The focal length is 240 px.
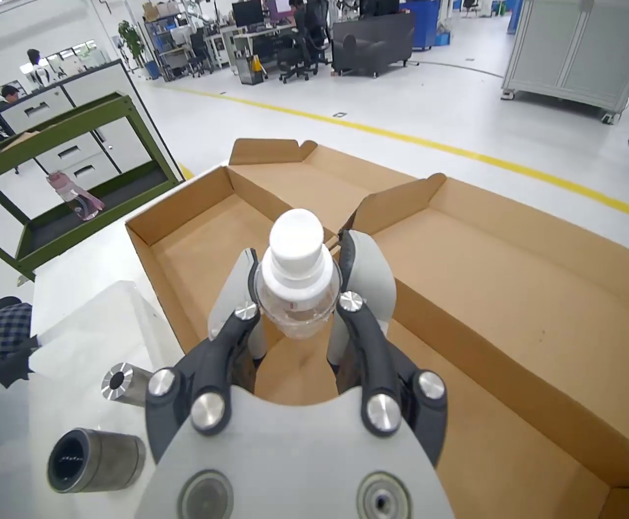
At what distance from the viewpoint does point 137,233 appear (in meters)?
0.420

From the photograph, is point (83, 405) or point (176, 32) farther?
point (176, 32)

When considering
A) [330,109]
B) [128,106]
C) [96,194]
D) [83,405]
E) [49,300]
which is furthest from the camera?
[330,109]

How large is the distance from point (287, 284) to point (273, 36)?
4.607 metres

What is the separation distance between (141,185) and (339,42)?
306.9cm

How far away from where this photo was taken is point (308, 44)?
3.191 m

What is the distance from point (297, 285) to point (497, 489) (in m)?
0.254

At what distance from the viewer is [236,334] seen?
8.0 cm

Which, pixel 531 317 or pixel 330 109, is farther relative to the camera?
pixel 330 109

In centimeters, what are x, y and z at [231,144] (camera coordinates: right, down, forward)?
(-70.3, -97.7, 213.9)

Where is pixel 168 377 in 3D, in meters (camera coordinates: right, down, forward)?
(-0.042, 0.038, 0.068)

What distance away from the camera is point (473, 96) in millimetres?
1907

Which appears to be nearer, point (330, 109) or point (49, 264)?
point (49, 264)

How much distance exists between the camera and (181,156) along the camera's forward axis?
2192 millimetres

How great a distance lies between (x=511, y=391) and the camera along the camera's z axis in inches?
7.32

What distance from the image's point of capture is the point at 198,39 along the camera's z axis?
4.368 meters

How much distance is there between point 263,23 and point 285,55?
2.781 feet

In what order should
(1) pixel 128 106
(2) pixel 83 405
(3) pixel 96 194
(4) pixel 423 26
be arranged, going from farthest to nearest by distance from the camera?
(4) pixel 423 26
(3) pixel 96 194
(1) pixel 128 106
(2) pixel 83 405

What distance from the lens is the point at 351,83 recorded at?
268.3cm

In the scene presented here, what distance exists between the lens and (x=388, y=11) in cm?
238.5

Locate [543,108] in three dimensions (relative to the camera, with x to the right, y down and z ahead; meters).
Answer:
(1.803, -1.083, 1.596)

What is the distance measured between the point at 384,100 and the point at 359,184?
7.381 ft

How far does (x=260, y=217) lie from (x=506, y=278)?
37.7cm
